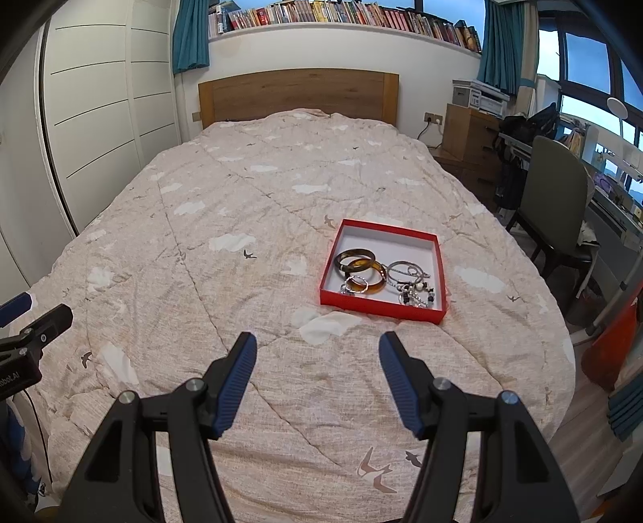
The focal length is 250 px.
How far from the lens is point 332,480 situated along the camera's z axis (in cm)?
19.7

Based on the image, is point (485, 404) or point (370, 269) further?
point (370, 269)

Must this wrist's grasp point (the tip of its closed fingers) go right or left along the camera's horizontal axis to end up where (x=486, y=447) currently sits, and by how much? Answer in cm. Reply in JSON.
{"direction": "right", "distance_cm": 5.4}

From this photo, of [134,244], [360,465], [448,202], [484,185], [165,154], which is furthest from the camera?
[484,185]

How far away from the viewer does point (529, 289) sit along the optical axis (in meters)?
0.385

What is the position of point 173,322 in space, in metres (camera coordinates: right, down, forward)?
(-0.251, 0.089, 0.368)

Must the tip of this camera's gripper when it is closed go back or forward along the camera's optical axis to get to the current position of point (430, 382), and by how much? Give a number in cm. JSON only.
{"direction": "back", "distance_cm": 5.5}

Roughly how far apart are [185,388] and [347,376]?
26.0 cm

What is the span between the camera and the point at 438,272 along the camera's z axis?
421 millimetres

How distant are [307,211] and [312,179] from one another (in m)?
0.236

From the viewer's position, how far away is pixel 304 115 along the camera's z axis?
54.46 inches

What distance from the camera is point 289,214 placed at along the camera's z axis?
599 millimetres

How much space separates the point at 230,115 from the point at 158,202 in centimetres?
135.7

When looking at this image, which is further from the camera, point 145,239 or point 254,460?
point 145,239

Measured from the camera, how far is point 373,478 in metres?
0.195

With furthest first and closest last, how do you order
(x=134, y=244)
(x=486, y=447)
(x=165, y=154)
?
(x=165, y=154) → (x=134, y=244) → (x=486, y=447)

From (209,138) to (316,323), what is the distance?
145.4 centimetres

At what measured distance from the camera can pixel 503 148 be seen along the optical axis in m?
1.210

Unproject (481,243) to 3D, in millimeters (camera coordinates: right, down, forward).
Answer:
(404, -69, 512)

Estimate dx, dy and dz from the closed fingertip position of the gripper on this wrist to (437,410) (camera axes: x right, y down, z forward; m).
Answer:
(0.038, 0.009, -0.065)

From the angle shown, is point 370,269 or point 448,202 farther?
point 448,202

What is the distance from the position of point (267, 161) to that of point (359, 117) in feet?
3.672

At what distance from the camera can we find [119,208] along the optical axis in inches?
27.38

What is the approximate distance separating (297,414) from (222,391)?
8.97 inches

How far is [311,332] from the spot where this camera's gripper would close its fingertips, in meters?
0.226

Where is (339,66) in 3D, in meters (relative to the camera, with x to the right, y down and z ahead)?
(0.161, -1.540, 1.389)

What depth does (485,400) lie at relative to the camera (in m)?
0.064
